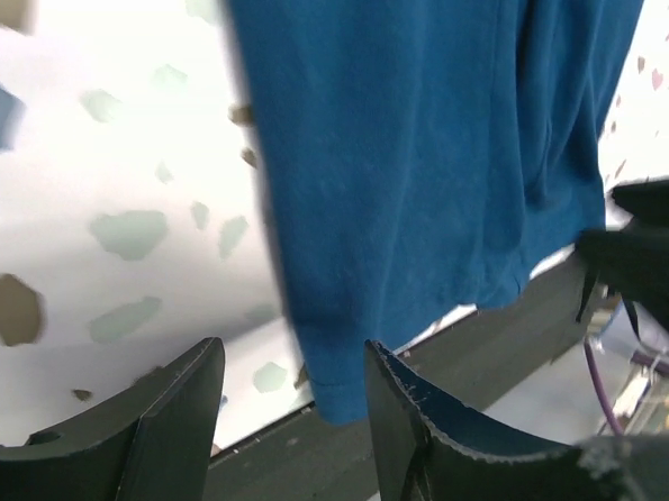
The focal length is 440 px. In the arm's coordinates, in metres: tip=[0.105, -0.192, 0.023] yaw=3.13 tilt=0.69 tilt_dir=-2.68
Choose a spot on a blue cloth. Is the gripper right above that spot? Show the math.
Blue cloth: pixel (430, 128)
Spot straight below the gripper: (264, 319)
Gap right in the picture ≈ 0.070 m
Gap up in the picture ≈ 0.061 m
Picture right, in the arm's axes = (cos(yaw), sin(yaw)) = (cos(3.13), sin(3.13)) = (-1.000, 0.012)
Picture up, in the arm's axes = (-sin(yaw), cos(yaw)) = (-0.012, -1.000)
Move = gap right * picture right + gap up * picture up = 0.070 * (-1.000, 0.012) + 0.061 * (-0.012, -1.000) = (-0.071, -0.060) m
Target = tip + move = (0.105, -0.192) + (-0.071, -0.060) = (0.034, -0.252) m
Length of the move = sqrt((-0.071)^2 + (-0.060)^2) = 0.093 m
Lined up (within 0.02 m)? 0.093 >= 0.02, so no
